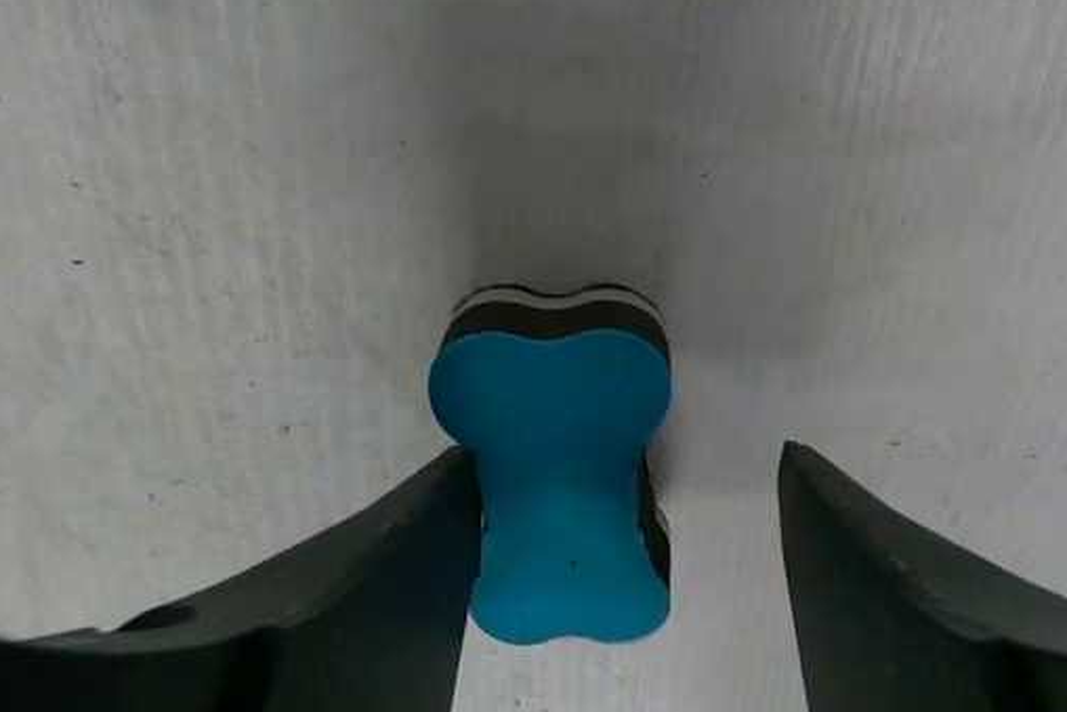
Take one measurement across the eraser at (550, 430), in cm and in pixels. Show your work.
Actual span ≈ 6.6 cm
Endpoints: (550, 292), (550, 639)
Apparent span = 639 - 292 = 347 px
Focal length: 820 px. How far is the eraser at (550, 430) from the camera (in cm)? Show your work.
Distance from the camera = focal length * actual span / apparent span = 820 * 6.6 / 347 = 15.6 cm
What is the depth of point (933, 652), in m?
0.072
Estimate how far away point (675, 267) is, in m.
0.159
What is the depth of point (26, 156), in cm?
15.0
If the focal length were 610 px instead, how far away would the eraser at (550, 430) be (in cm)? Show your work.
Distance from the camera = focal length * actual span / apparent span = 610 * 6.6 / 347 = 11.6 cm
